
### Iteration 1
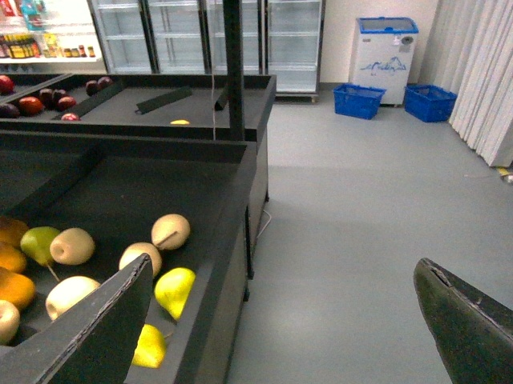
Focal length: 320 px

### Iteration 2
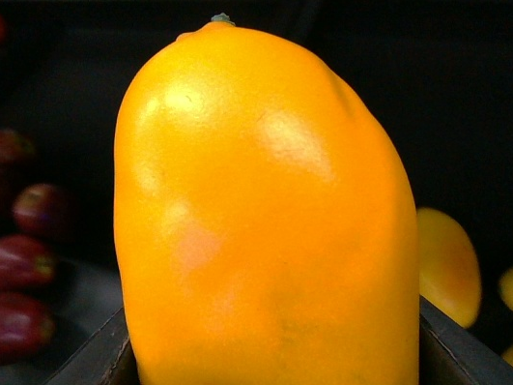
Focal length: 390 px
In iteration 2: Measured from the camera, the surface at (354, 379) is 0.062 meters away.
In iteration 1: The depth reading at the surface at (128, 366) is 0.086 meters.
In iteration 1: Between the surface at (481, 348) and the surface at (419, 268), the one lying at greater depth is the surface at (419, 268).
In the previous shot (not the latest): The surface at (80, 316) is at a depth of 0.071 meters.
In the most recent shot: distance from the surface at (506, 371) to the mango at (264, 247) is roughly 0.048 meters
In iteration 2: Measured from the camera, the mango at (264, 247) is 0.062 meters away.
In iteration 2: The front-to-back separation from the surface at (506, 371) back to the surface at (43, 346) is 0.338 meters.
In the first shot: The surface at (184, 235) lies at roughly 0.707 meters from the camera.
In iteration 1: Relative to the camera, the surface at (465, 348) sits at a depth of 0.079 meters.
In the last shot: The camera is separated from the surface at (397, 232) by 0.067 meters.
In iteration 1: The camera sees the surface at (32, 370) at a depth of 0.058 meters.
